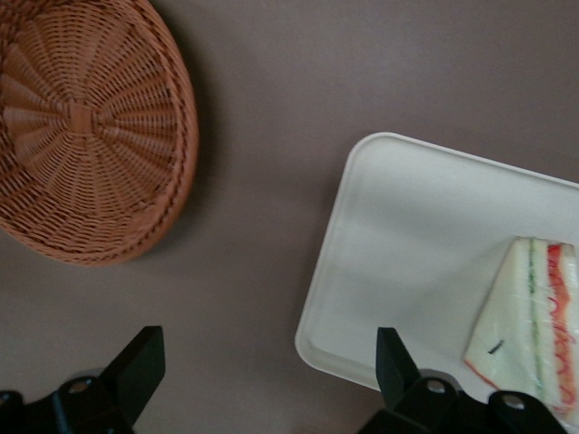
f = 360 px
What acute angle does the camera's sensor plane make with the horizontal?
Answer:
21°
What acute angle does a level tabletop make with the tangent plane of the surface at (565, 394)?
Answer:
24°
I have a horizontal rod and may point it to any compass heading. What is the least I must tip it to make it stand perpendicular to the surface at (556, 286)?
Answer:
45°
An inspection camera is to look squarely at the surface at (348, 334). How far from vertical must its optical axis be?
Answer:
0°
